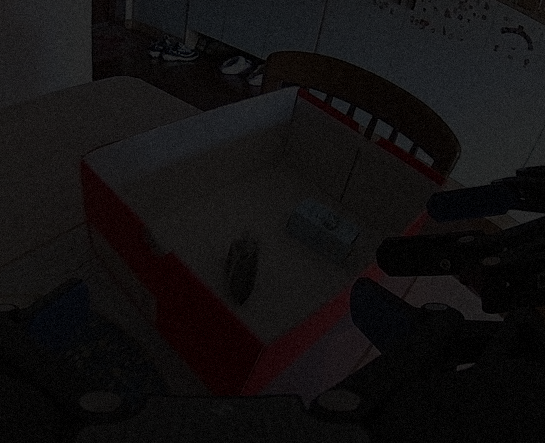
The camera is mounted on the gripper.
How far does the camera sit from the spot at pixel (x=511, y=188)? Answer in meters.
About 0.207 m.
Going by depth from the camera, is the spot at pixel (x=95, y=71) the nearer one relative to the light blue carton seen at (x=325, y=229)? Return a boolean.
false
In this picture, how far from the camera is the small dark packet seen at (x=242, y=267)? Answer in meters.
Roughly 0.350 m.
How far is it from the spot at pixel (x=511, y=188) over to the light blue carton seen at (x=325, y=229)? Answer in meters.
About 0.223 m.
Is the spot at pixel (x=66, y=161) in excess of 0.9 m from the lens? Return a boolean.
false
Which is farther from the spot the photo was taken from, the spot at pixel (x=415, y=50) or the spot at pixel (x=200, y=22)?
It would be the spot at pixel (x=200, y=22).
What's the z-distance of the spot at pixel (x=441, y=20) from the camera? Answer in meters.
Close to 1.583 m.
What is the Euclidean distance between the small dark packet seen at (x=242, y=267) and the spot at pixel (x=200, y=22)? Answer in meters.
Estimated: 2.520 m.
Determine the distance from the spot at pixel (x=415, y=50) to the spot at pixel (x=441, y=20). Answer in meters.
0.206 m or so.
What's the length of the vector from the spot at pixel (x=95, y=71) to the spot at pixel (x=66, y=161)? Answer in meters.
Roughly 2.148 m.
